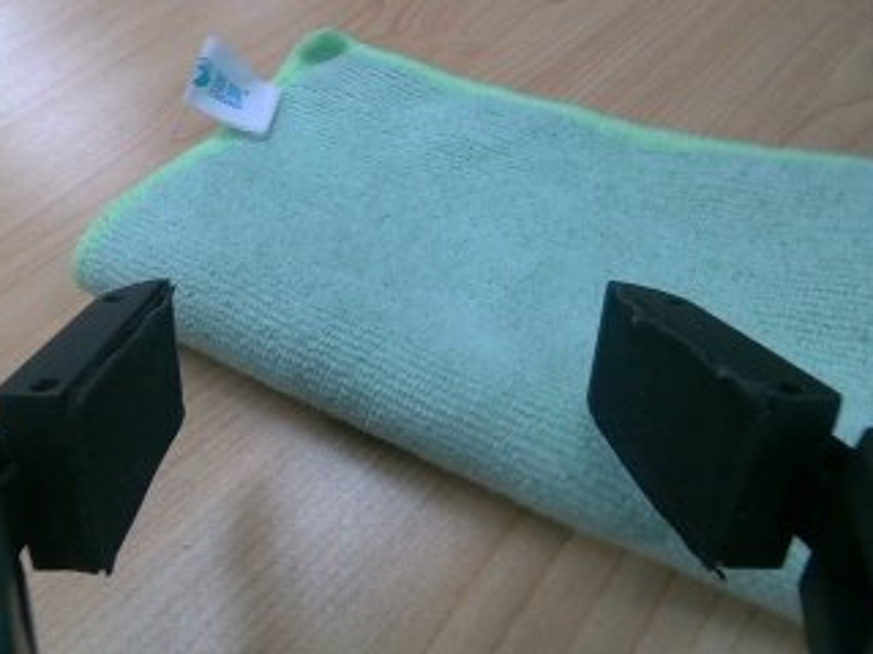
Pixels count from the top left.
Say how far the small white label at [230, 94] is from the green towel at [391, 243]. 6.8 centimeters
Any idea how wide the small white label at [230, 94] is? 2.6 centimeters
Where along the depth axis is the small white label at [230, 94], counting from the camera? 17.5 centimeters
